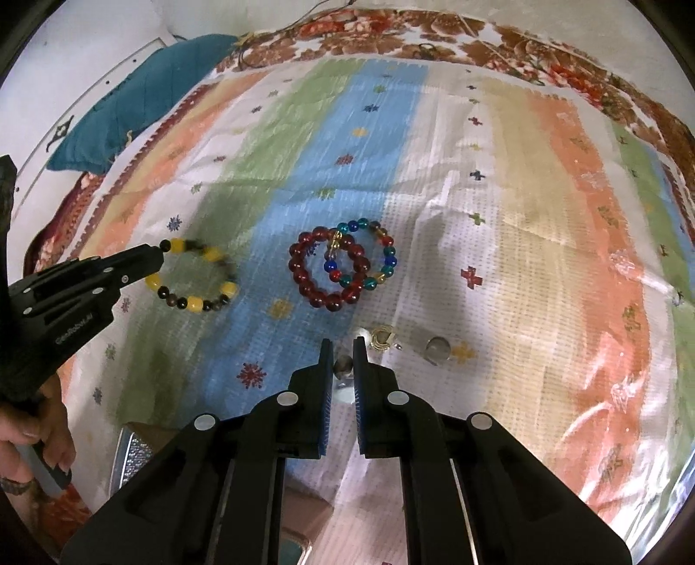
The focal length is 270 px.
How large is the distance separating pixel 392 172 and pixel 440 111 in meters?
0.148

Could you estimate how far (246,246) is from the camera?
0.795 feet

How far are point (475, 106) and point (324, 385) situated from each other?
402 mm

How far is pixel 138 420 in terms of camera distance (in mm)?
172

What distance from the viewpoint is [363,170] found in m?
0.257

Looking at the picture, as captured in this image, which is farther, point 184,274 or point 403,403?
point 184,274

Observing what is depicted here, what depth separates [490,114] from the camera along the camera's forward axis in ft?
0.910

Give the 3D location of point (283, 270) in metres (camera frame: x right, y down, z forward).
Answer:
(-0.054, -0.012, 0.224)

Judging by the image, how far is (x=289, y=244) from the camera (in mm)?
235

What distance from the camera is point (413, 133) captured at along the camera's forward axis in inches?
10.79

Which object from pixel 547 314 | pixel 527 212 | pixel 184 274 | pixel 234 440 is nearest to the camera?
pixel 234 440

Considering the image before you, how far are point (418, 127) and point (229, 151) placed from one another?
258mm

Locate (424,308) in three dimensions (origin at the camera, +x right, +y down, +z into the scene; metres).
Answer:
(0.056, 0.017, 0.187)

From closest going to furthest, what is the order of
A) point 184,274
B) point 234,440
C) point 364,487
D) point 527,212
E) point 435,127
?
1. point 234,440
2. point 364,487
3. point 527,212
4. point 184,274
5. point 435,127

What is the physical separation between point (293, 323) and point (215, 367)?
0.255 feet

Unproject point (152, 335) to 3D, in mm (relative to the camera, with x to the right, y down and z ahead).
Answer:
(-193, 50, 210)

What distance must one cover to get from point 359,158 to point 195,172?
0.236 metres

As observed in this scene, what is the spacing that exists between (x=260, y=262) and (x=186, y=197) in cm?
17.6

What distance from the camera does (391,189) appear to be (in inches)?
9.40

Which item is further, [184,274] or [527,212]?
[184,274]

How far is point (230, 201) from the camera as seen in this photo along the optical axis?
27.4 cm

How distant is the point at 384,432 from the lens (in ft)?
0.226

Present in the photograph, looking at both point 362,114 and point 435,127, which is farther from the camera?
point 362,114
